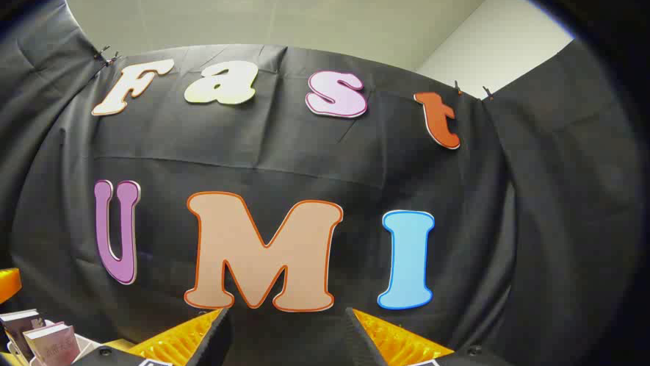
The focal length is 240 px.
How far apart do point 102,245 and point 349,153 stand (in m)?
0.721

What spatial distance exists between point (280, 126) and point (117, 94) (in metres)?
0.664

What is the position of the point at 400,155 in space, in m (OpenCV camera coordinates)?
(0.215, -0.092, 0.639)

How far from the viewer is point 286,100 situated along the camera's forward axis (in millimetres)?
647

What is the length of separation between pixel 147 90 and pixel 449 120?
1063 millimetres

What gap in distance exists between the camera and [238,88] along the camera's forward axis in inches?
23.86

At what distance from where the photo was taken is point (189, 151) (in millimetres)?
514

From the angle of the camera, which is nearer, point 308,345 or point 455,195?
point 308,345

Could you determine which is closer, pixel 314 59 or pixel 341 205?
pixel 341 205

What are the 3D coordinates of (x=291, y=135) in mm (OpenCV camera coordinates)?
(-85, -142, 598)

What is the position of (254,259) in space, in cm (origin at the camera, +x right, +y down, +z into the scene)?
(-14.7, 18.2, 45.2)

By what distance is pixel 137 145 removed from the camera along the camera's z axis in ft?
1.558

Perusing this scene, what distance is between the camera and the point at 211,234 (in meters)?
0.454

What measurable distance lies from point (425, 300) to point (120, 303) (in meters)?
0.827

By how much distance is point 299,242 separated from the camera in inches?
19.04

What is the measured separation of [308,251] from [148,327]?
0.499 m

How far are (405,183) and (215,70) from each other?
71.1 cm

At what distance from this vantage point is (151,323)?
368 mm

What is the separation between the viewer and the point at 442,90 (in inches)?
33.25

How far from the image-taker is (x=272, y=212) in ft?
1.662
